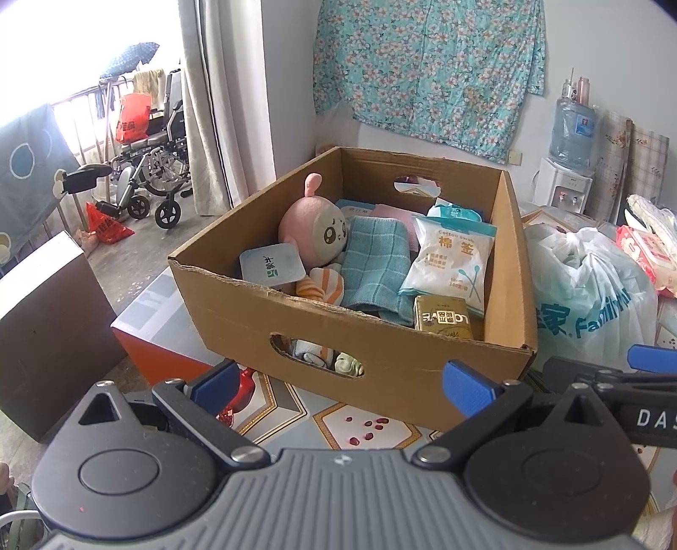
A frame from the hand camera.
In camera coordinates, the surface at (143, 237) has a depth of 150.2 cm.
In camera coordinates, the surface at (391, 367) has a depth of 22.3 cm.
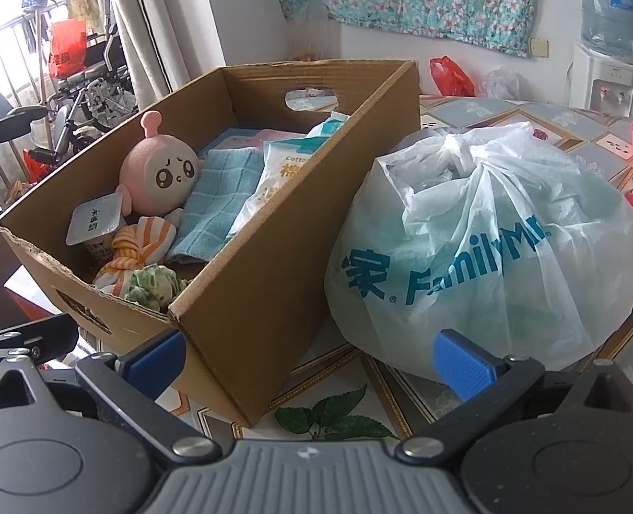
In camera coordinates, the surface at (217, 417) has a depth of 25.8 cm.
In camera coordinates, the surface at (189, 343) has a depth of 18.1 cm.
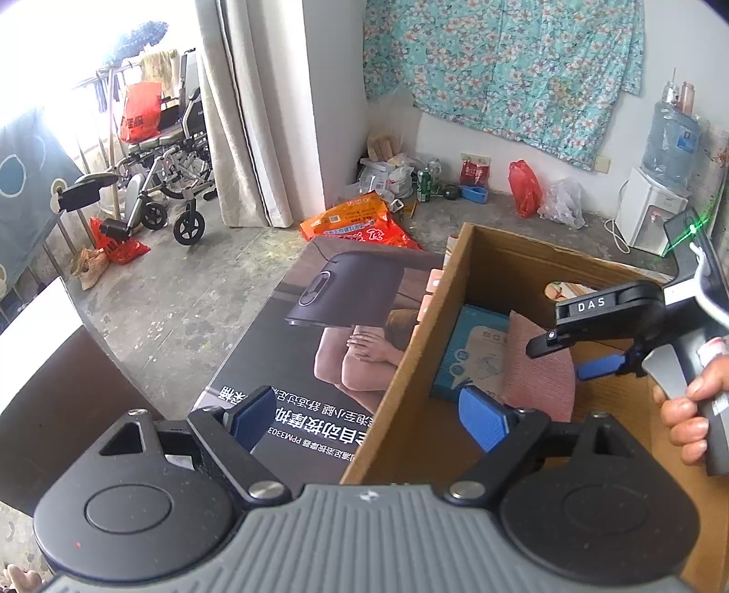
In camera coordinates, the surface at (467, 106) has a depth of 139.7 cm.
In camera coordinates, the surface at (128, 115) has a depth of 109.5 cm.
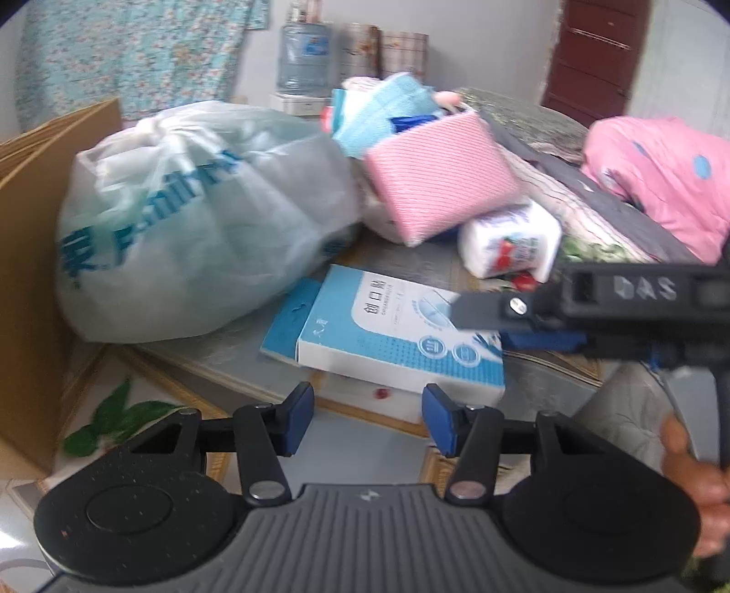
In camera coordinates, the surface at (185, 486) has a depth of 5.6 cm.
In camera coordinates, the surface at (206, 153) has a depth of 16.8 cm.
